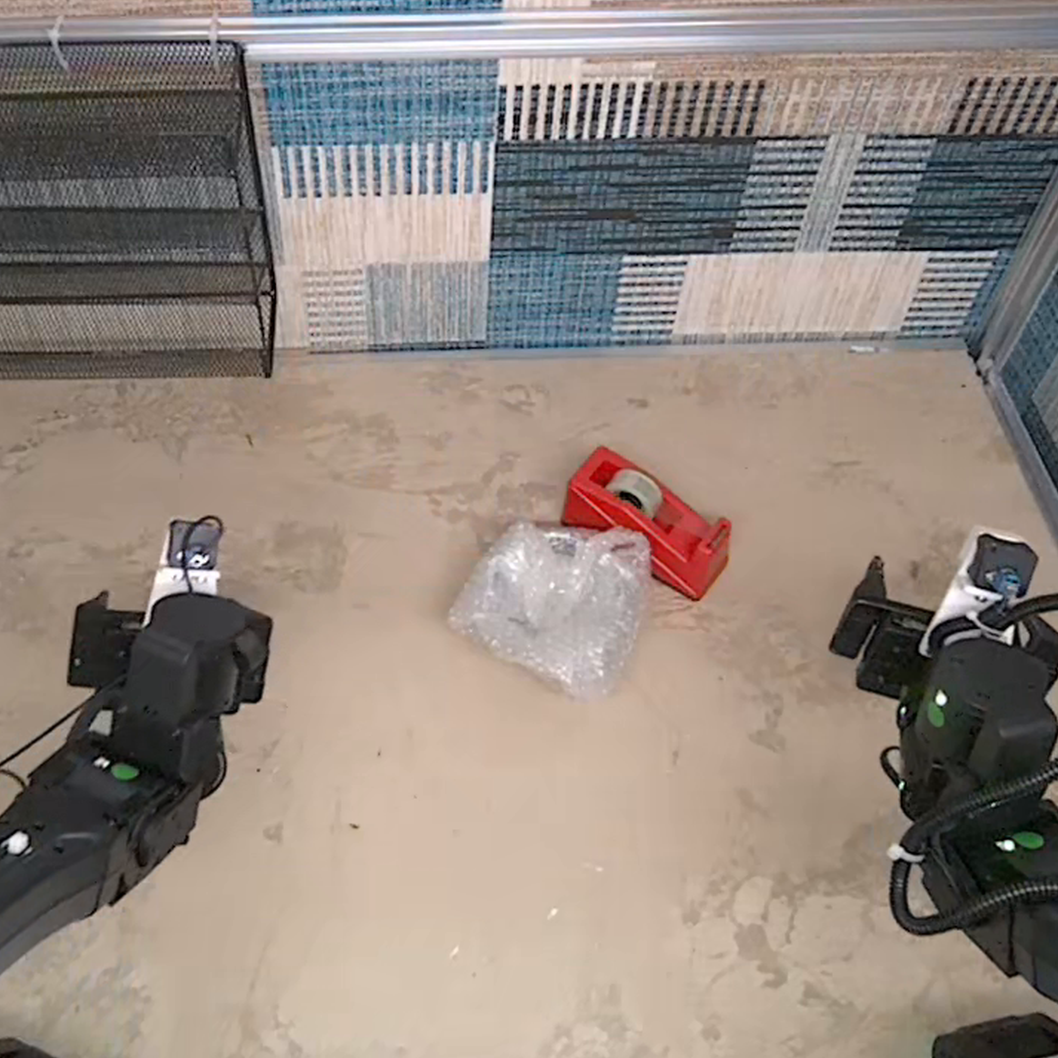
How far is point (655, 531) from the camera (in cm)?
101.4
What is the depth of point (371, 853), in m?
0.885
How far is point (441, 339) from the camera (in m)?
1.254
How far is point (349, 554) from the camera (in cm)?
106.9
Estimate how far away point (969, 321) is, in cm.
125.2
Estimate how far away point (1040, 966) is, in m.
0.591
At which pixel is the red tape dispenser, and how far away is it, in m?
(690, 548), 1.007 m
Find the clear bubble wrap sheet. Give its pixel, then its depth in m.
(557, 606), 0.976 m
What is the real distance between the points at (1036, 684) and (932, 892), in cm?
13.6
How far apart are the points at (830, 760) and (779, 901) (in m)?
0.133
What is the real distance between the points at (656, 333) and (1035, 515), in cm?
42.3
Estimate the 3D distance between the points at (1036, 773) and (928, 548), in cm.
46.7
